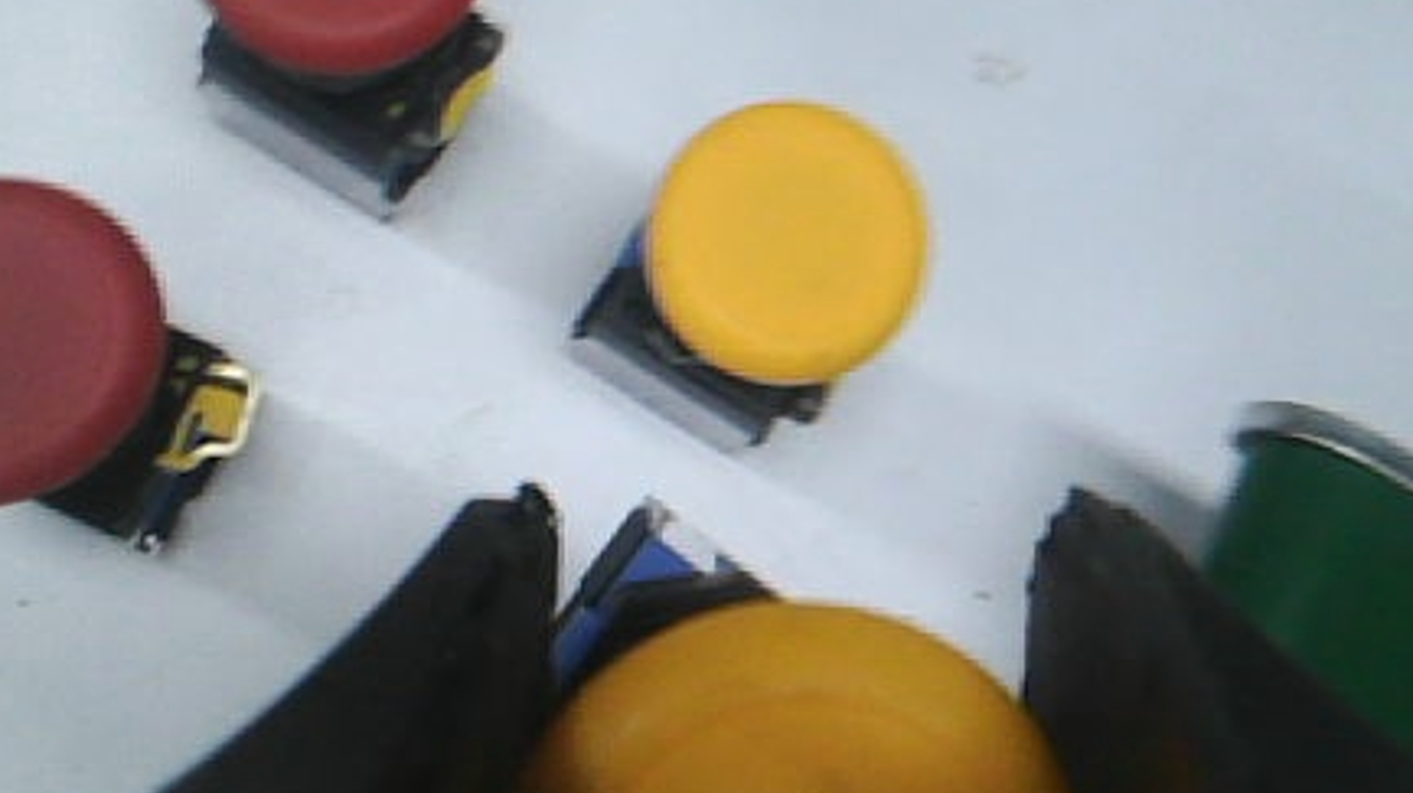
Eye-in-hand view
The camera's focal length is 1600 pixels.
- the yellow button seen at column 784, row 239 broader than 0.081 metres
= No
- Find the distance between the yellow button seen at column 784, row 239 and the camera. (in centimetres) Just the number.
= 21.0
